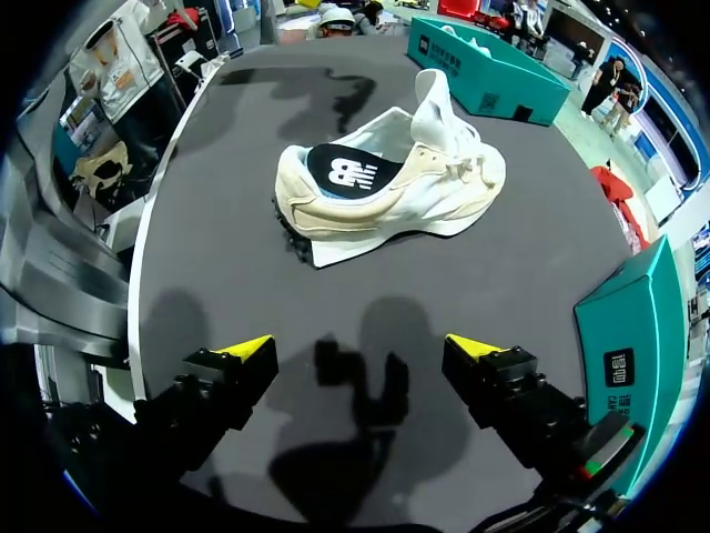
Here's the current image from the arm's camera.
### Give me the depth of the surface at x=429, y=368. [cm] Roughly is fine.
21 cm

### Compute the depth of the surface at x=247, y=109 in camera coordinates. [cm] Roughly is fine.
38 cm

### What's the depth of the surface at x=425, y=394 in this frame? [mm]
199 mm

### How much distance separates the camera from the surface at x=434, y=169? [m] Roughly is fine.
0.18 m

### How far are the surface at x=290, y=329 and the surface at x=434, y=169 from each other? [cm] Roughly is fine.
20 cm

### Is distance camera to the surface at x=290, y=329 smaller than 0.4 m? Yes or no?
yes

